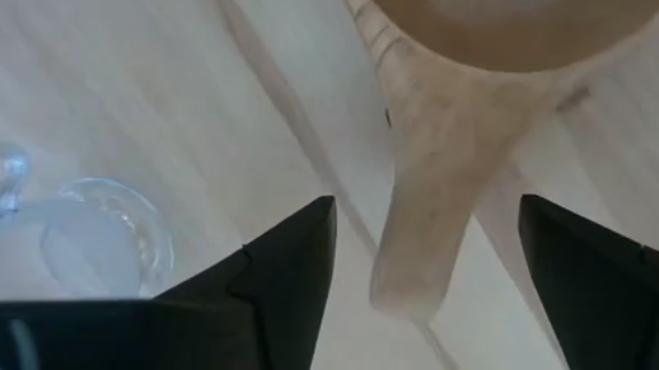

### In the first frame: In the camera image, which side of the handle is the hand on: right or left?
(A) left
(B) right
(B)

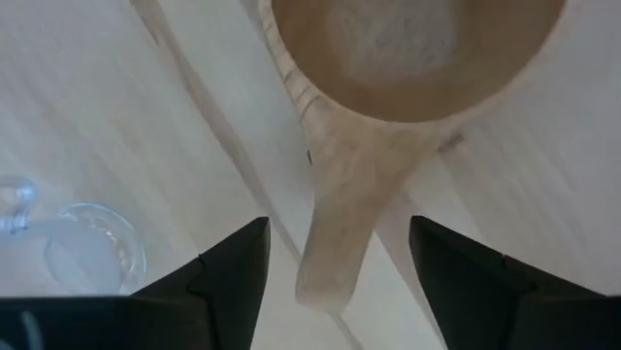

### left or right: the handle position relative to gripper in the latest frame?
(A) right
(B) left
(B)

